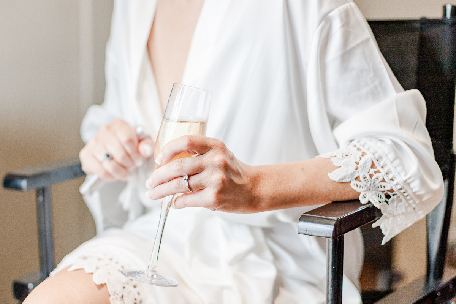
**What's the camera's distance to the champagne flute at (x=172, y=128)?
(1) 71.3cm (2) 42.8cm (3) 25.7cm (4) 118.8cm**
1

